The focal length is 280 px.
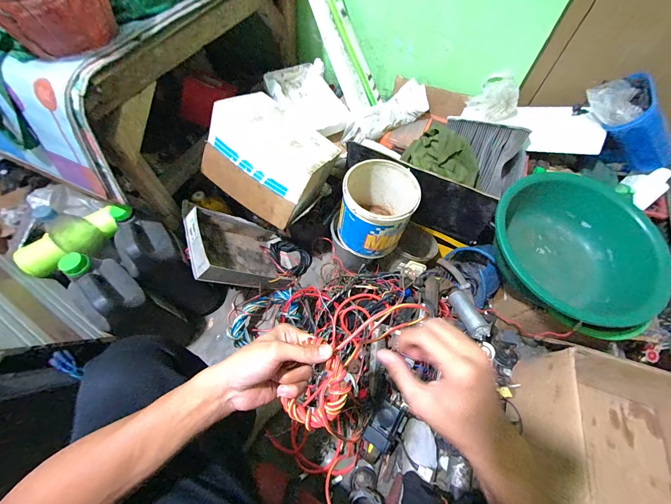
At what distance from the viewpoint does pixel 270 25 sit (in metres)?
0.822

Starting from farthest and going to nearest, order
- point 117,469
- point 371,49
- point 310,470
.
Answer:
1. point 371,49
2. point 310,470
3. point 117,469

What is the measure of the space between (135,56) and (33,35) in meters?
0.129

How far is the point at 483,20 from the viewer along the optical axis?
2.364 ft

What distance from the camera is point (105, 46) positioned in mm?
476

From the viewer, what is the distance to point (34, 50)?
0.474 meters

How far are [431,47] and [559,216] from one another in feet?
1.949

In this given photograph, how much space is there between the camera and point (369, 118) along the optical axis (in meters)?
0.846

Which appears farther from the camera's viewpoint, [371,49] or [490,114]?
[371,49]

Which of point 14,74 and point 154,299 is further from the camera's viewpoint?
point 154,299

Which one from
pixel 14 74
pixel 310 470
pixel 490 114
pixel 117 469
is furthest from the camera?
pixel 490 114

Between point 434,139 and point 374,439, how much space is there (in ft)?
2.472

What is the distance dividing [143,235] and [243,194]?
0.245m

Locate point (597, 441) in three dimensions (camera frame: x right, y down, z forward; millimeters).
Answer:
(648, 468, 699)

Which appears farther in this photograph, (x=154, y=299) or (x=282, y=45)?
(x=282, y=45)

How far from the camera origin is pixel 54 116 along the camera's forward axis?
1.584 ft

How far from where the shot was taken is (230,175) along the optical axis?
0.724m

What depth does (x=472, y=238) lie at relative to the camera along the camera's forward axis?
2.691ft

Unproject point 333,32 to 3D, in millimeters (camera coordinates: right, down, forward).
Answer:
(-6, -611, 786)

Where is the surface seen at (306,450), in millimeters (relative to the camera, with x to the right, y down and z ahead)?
(-72, 489, 695)

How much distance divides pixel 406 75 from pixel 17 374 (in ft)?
3.893

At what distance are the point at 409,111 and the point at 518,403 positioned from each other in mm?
877

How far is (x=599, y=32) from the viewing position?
672mm
